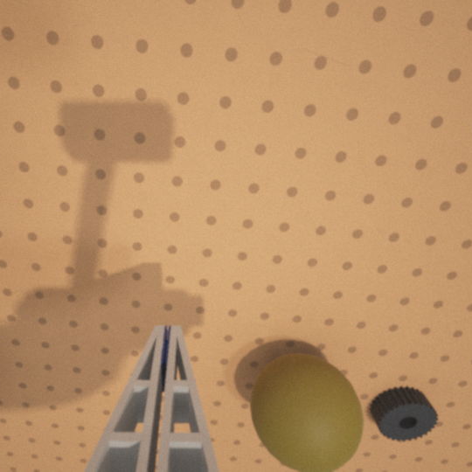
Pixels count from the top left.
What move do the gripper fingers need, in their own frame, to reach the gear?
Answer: Right: 15.6 centimetres, down: 11.2 centimetres, forward: 5.8 centimetres
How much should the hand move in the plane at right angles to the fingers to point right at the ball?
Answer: Right: 7.2 centimetres, down: 6.9 centimetres
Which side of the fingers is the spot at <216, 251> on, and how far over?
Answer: Right: 2.4 centimetres
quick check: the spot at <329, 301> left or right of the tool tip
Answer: Right
